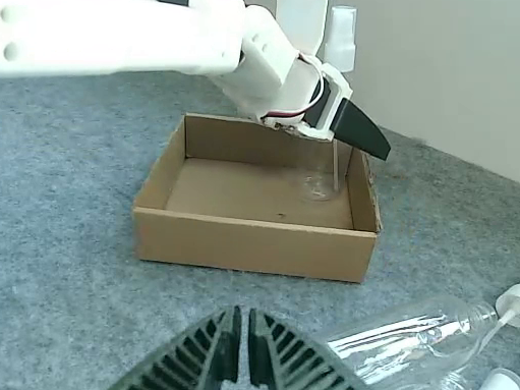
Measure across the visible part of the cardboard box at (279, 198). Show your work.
Actual size ≈ 15.7 cm
Endpoints: (144, 184), (378, 209)
Size in pixels = √((378 − 144)² + (209 − 184)²) = 235 px
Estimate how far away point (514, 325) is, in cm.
28.4
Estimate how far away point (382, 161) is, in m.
0.450
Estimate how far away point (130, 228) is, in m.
0.331
